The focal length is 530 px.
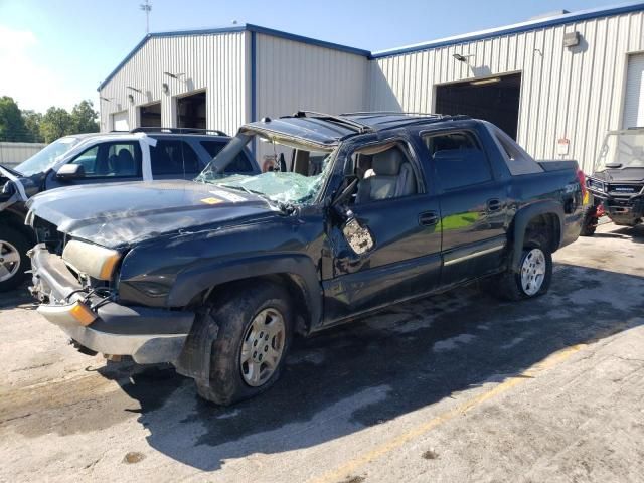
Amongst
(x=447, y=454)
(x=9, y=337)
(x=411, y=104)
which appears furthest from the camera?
(x=411, y=104)

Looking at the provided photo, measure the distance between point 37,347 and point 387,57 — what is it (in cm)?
1532

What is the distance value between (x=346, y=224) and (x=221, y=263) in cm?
103

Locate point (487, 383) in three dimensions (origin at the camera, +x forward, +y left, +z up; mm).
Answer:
(3883, -1209, -1040)

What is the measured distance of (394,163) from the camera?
450 cm

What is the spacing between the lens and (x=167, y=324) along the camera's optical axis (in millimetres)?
3023

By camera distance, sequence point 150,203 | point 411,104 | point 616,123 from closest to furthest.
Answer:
point 150,203 → point 616,123 → point 411,104

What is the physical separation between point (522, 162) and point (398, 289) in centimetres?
234

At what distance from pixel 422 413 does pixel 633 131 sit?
10.2 metres

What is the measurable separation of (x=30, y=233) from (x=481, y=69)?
12.6m

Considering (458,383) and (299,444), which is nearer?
(299,444)

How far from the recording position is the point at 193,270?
308cm

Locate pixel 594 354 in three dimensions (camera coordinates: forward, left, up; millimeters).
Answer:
(4410, -2259, -939)

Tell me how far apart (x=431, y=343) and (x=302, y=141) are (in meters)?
2.09

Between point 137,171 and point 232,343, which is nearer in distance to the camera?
point 232,343

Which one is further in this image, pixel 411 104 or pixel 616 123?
pixel 411 104

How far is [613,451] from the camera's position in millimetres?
3020

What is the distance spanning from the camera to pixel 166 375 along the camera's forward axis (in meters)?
4.00

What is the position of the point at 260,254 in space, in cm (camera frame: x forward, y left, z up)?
(336, 39, -8)

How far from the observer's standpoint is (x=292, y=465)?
2.89 metres

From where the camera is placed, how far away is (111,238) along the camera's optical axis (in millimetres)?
3072

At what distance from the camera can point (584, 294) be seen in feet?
20.6

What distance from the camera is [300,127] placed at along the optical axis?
448cm
